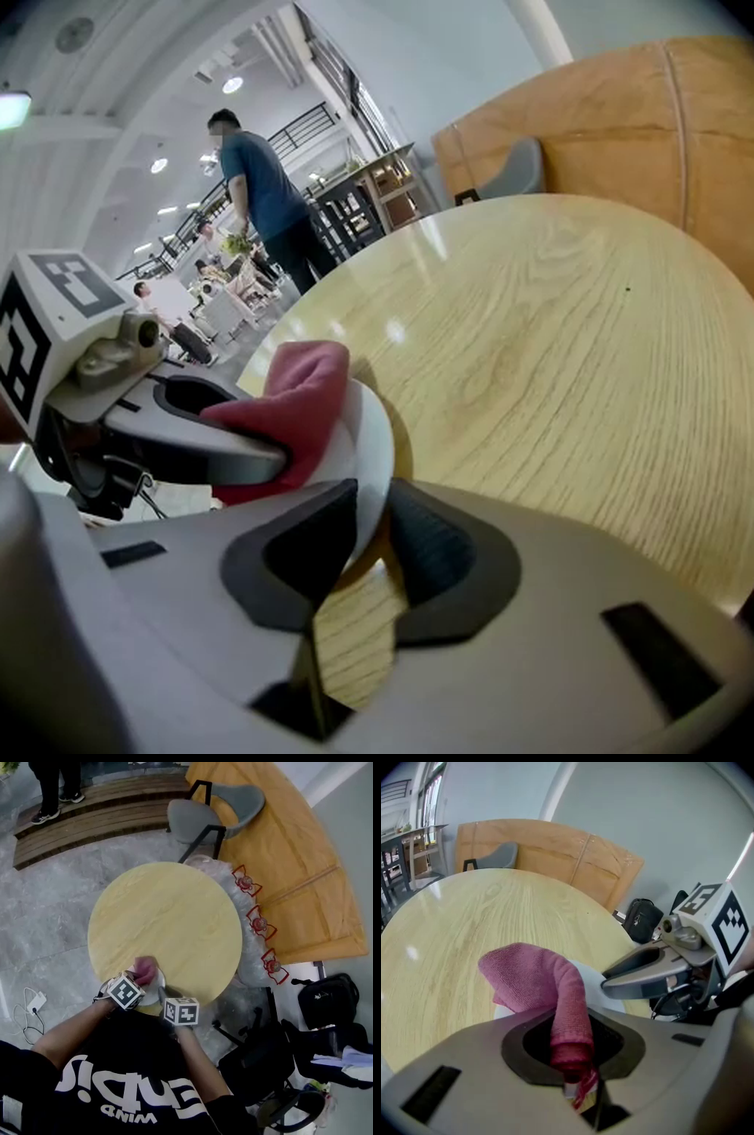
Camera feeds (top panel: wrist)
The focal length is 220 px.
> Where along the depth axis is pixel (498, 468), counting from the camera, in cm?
9.2
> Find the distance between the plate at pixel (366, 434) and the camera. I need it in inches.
5.2
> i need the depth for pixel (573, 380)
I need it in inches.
3.7
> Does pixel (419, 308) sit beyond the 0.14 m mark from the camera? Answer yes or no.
Yes
